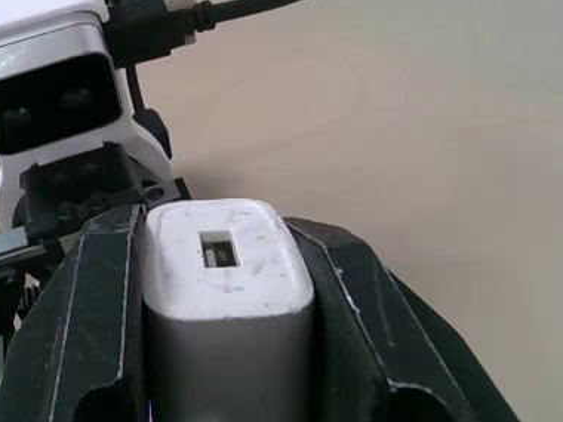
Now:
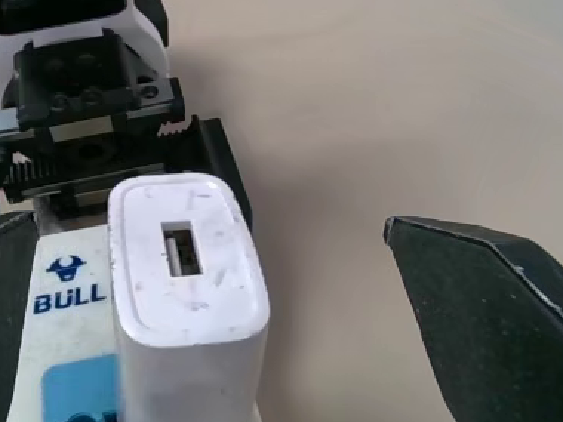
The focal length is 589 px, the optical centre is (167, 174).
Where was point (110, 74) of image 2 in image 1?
[114, 179]
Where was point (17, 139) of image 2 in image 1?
[27, 258]
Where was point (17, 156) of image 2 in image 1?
[28, 278]
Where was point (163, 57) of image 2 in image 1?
[167, 166]
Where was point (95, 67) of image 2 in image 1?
[98, 175]
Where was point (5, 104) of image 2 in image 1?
[14, 224]
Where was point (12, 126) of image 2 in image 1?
[21, 244]
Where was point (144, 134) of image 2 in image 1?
hidden
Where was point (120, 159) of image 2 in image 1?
hidden
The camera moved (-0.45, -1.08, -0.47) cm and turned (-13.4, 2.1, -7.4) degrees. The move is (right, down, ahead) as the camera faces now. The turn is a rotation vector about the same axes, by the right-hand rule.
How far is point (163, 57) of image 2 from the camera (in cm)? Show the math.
Match in image 1: (167, 166)
Lens distortion: small
With the camera's turn undone = (167, 166) rotated by (13.4, -2.1, 7.4) degrees = (155, 24)
Parallax in y = 24 - 57 = -33 px
Pixels from centre = 24 - 174 = -150 px
Depth = (focal length * move down - pixels from centre * move ahead) / parallax = (589 * (-1.08) - (-150) * (-0.47)) / (-33) = (-636.12 - 70.5) / (-33) = -706.62 / (-33) = 21.4 cm
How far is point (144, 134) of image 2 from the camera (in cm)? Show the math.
Match in image 1: hidden, so can't triangulate
Depth ≈ 19.7 cm
